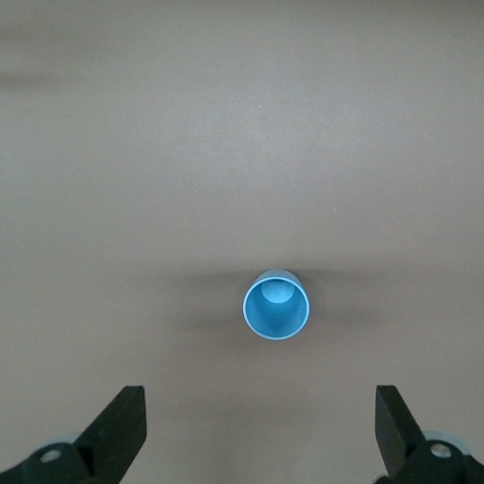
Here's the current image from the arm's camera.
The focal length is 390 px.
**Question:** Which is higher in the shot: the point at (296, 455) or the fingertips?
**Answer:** the fingertips

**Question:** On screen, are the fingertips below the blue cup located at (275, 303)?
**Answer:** yes

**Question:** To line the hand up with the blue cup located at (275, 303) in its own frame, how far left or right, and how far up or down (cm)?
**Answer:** left: 0.6 cm, down: 5.5 cm

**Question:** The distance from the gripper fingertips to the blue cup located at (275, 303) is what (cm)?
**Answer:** 40.4 cm

